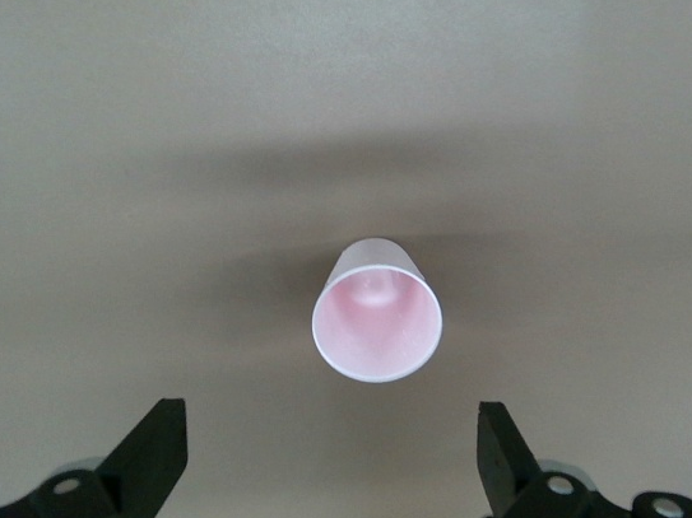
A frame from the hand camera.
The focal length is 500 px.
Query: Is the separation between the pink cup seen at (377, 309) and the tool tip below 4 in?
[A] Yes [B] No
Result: [B] No
